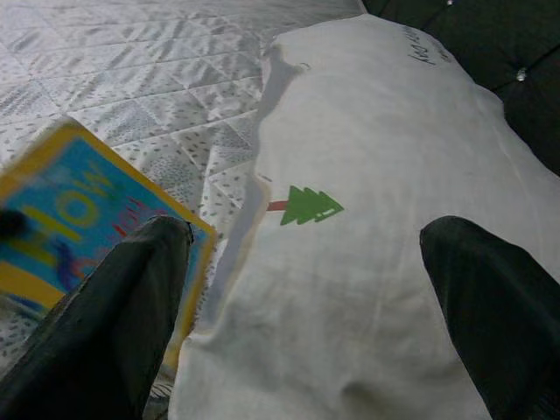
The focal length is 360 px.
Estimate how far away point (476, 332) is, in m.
0.079
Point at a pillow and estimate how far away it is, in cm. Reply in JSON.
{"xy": [381, 140], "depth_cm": 30.7}
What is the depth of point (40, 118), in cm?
48.7
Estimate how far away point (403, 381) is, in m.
0.250
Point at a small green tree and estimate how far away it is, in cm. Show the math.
Position in the image: (306, 205)
Endpoints: (268, 206), (337, 203)
Size in pixels = sqrt((337 - 268)^2 + (206 - 203)^2) = 69 px
Real size: about 5.5 cm
Distance = focal length * real size / size in pixels = 360 * 5.5 / 69 = 28.7 cm
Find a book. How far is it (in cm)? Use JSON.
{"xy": [82, 199], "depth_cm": 30.2}
